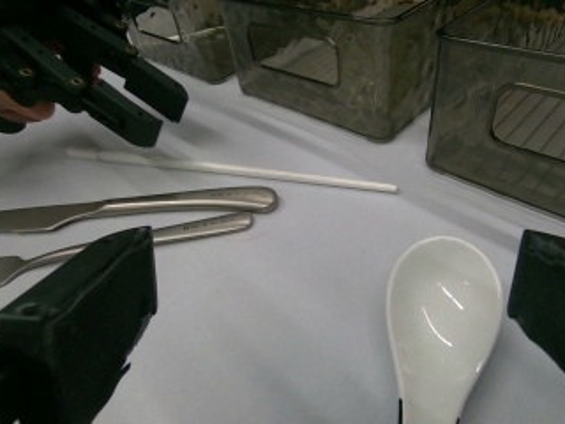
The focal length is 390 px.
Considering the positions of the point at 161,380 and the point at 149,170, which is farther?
the point at 149,170

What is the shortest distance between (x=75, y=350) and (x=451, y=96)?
0.188m

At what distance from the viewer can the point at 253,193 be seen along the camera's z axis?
0.224 meters

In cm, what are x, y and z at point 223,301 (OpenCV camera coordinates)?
(-2.7, 4.2, 18.0)

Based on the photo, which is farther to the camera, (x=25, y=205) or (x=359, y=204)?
(x=25, y=205)

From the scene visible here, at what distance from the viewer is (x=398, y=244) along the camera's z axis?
7.32 inches

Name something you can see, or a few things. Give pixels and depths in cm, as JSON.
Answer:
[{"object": "white spoon", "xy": [445, 310], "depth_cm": 14.5}]

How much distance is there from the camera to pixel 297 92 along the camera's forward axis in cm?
27.5

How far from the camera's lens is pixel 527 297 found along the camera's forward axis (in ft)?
0.250

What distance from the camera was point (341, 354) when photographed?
0.152 metres

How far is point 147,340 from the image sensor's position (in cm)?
17.1

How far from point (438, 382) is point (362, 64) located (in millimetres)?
169

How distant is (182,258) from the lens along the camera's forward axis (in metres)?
0.203

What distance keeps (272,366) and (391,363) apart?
46mm

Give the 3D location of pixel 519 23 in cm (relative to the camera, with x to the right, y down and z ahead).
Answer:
(15.8, -12.5, 24.9)

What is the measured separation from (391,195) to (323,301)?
0.251 ft

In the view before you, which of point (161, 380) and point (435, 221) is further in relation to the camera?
point (435, 221)

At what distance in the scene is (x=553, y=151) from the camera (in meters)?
0.214
